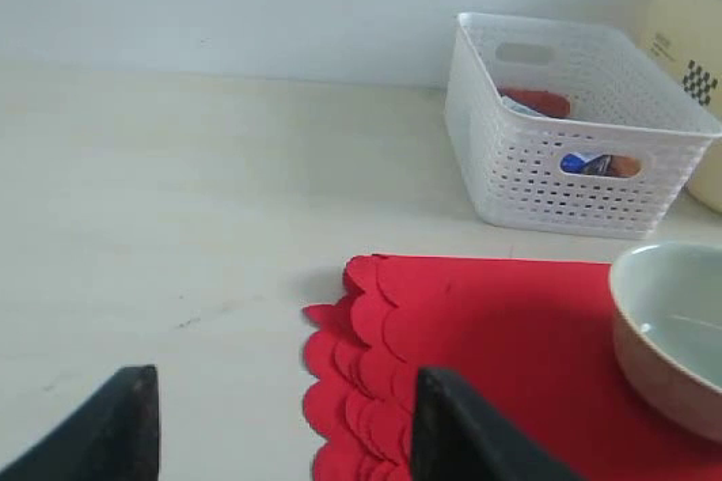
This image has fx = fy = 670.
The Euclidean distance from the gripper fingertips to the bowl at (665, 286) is 338 mm.
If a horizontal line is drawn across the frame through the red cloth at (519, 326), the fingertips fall below it.
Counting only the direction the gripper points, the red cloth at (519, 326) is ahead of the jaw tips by 245 mm.
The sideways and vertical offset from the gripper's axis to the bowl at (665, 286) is 213 mm right and 88 mm down.
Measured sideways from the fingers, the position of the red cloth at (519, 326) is 134 mm right.
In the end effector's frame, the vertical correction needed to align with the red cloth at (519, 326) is 113 mm down.
